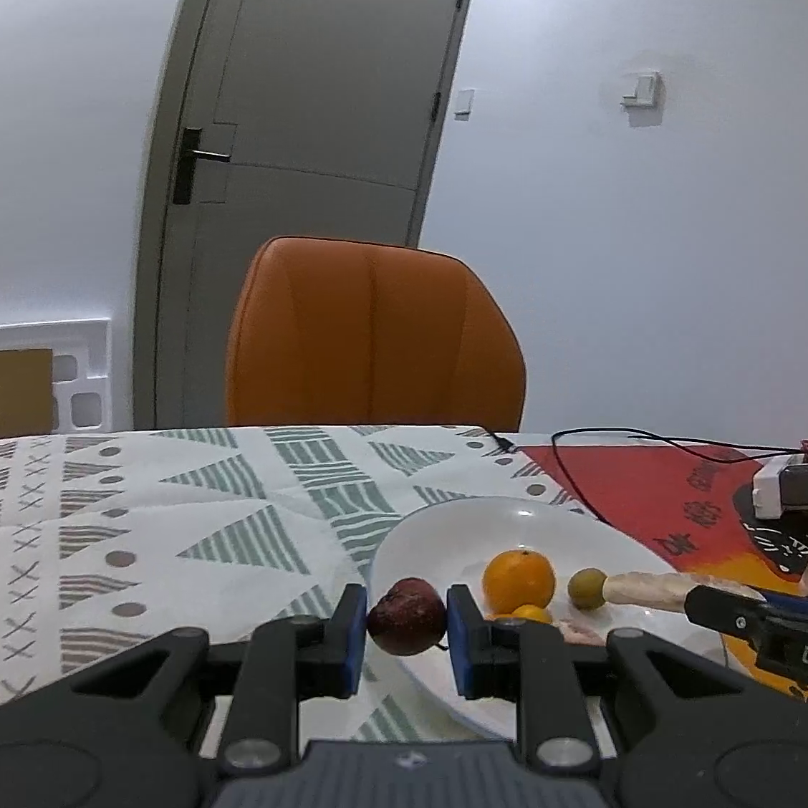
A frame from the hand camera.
> Depth relative to the camera, the dark red fruit @ x=409, y=617 vs the small orange @ x=521, y=575: closer or farther?
Closer
> Seen from the wrist camera, is moving the dark red fruit @ x=409, y=617 toward the yellow-green fruit @ x=584, y=588 a move to the right or to the left?
Right
> The yellow-green fruit @ x=584, y=588 is where the white plate @ x=445, y=543 has to end up. Which way does it move, left or right?
Right
> I'm curious, is the small orange @ x=521, y=575 wider than 2.4 centimetres?
Yes
